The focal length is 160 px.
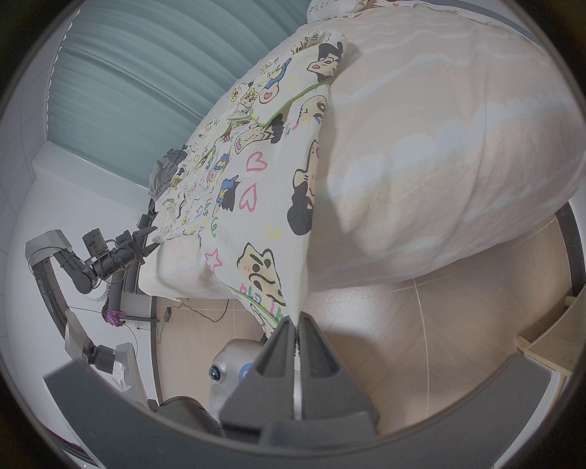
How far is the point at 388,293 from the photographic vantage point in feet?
1.263

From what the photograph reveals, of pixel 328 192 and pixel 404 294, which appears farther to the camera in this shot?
pixel 404 294

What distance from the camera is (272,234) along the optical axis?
0.092 meters

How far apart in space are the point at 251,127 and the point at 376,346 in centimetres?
55.0

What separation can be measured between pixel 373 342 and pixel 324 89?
53.7cm

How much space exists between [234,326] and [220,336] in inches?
6.64

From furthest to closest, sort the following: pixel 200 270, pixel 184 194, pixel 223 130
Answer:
pixel 184 194 > pixel 223 130 > pixel 200 270

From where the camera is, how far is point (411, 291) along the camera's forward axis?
1.147ft

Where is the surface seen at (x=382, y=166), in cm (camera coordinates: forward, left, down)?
(7.9, -5.1, -3.9)

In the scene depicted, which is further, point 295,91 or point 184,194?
point 184,194

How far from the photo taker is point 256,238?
0.333 ft

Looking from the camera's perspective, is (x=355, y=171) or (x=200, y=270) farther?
(x=200, y=270)

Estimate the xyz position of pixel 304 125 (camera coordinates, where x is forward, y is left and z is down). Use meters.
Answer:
(0.088, -0.007, -0.069)

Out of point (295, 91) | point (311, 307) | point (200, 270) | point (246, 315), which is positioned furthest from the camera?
point (246, 315)

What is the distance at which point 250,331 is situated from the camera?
2.117 feet

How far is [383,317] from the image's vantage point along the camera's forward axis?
1.218 ft

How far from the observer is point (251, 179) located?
0.384 ft

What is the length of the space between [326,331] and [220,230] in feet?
1.579

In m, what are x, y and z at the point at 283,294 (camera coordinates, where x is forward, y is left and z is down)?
(0.081, 0.005, 0.032)

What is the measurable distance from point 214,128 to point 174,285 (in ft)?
1.412

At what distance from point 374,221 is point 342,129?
0.068 meters

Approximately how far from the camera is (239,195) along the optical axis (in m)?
0.120

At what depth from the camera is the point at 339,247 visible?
116 mm
